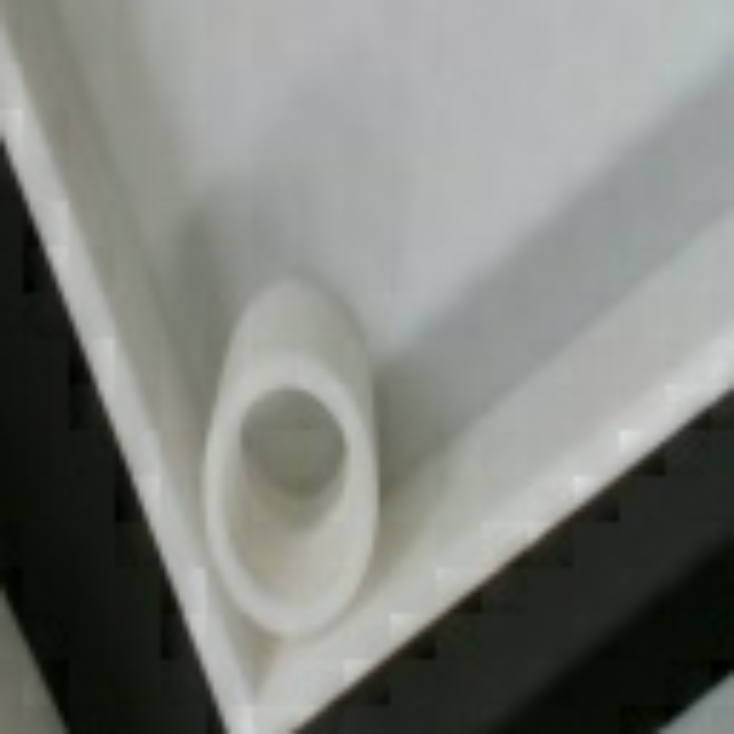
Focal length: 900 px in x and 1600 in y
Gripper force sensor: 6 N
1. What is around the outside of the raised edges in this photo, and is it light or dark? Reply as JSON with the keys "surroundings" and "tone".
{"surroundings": "mostly a plain black area", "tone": "dark"}
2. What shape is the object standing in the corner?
A hollow cylinder
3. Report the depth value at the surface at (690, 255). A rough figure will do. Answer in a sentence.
It's about 7 inches away.
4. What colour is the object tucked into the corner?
It is an off-white colour.
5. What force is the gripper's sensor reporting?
The gripper's force sensor is reporting 6 N.
